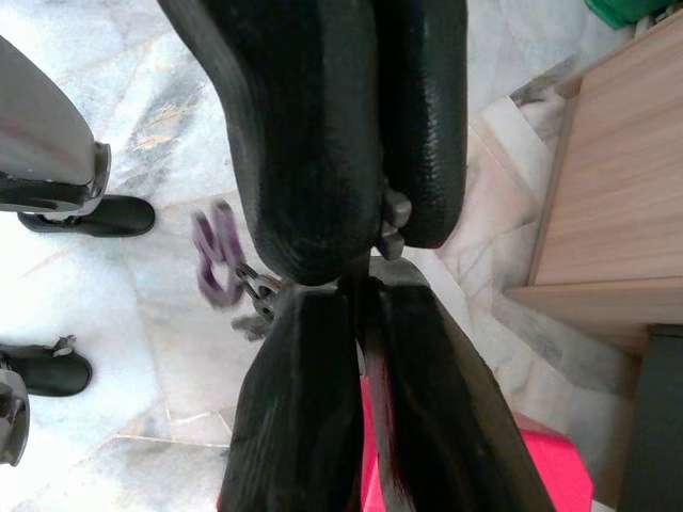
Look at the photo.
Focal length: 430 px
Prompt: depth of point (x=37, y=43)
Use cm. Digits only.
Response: 69.4

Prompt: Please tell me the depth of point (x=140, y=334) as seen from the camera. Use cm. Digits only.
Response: 68.4

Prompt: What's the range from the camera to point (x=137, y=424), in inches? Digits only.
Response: 26.3

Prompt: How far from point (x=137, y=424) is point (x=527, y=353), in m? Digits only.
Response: 0.777

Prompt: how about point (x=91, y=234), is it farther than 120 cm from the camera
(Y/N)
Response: N.

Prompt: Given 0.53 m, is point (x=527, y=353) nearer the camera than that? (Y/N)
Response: N.

